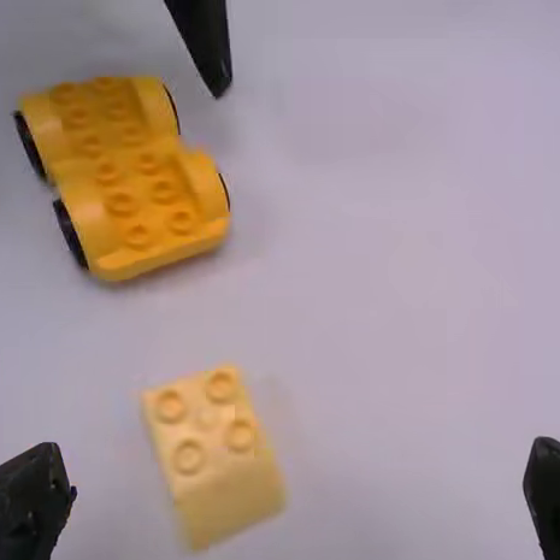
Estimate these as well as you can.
Which of the black wheel at (64,219) or the small yellow block at (216,457) is the shorter distance from the camera?
Answer: small yellow block
What is the real-world size of the small yellow block at (216,457) at its longest in cm? Digits only.
Answer: 4.8
width of the small yellow block at (216,457) in cm? Digits only.
Answer: 3.1
